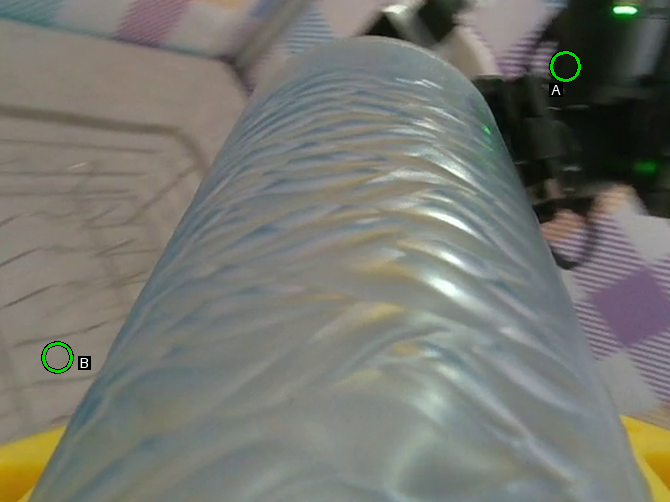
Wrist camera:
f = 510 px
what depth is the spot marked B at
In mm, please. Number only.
404
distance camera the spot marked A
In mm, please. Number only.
264
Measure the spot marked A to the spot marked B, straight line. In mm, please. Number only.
412
